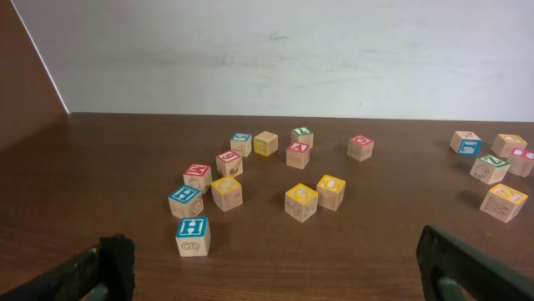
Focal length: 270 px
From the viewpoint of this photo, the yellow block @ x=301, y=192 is 0.338 metres away.
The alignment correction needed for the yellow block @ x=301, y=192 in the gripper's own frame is 0.042 metres right and 0.123 metres down.
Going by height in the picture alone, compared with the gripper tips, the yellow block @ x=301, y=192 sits higher.
